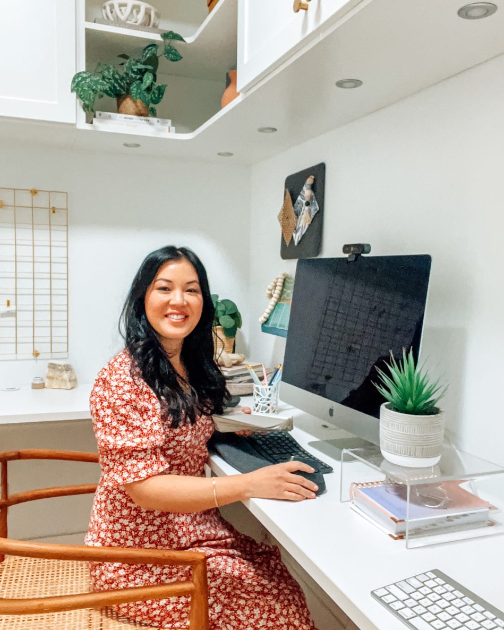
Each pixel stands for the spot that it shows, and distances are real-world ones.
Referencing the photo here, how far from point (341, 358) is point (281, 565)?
527 mm

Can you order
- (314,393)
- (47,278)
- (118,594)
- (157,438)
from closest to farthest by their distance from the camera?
(118,594) < (157,438) < (314,393) < (47,278)

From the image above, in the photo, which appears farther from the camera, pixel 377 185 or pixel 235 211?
pixel 235 211

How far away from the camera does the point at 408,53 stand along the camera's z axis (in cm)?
118

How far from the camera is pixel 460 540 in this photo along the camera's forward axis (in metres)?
0.97

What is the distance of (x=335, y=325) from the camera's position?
4.71ft

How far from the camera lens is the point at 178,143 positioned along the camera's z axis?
83.3 inches

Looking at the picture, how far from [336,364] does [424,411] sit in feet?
1.20

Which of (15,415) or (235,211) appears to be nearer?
(15,415)

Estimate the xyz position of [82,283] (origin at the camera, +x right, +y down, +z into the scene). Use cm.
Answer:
(-71, -13, 230)

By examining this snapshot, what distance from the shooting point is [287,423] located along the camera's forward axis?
1458mm

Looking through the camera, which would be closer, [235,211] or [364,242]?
[364,242]

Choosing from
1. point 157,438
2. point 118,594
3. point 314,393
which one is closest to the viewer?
point 118,594

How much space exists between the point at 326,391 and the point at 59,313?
1.32 m

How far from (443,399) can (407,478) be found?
0.43 meters

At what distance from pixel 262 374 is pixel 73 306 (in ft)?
2.98

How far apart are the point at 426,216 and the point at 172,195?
4.33 feet

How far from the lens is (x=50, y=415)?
1.79m

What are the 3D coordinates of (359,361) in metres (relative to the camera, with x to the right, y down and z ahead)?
(0.26, 0.11, 1.33)

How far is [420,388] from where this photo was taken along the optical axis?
3.48 ft

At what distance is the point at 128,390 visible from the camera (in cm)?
124

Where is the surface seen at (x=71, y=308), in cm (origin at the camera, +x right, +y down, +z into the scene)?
(-75, -3, 230)

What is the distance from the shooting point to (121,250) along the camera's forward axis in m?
2.35
